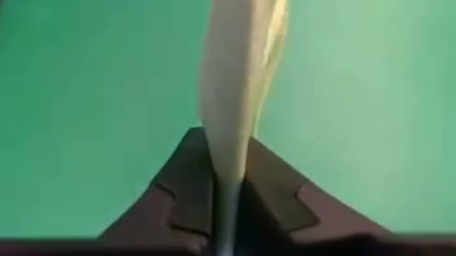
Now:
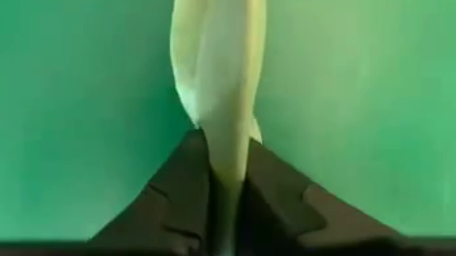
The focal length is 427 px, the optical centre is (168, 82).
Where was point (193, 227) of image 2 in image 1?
on the gripper
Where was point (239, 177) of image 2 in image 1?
on the gripper
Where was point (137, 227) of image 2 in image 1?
on the gripper
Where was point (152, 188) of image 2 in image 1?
on the gripper
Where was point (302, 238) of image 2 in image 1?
on the gripper
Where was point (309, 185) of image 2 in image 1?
on the gripper
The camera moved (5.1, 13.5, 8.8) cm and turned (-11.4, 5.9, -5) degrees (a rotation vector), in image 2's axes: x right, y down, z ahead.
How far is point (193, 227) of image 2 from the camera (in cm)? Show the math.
Match in image 1: it moves with the camera, so can't triangulate
Depth ≈ 6.1 cm
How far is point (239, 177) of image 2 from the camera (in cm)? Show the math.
Match in image 1: it moves with the camera, so can't triangulate
Depth ≈ 8.3 cm
